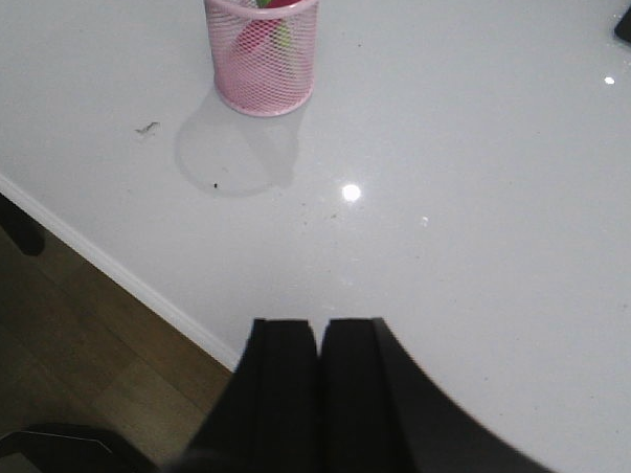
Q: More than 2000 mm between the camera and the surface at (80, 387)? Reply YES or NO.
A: NO
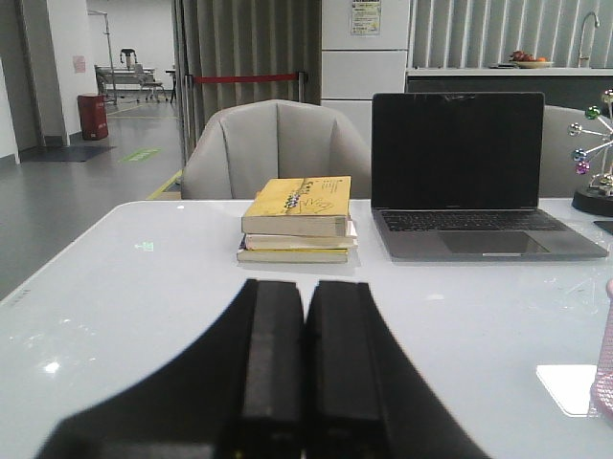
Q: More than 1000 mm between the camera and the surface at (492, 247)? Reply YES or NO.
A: NO
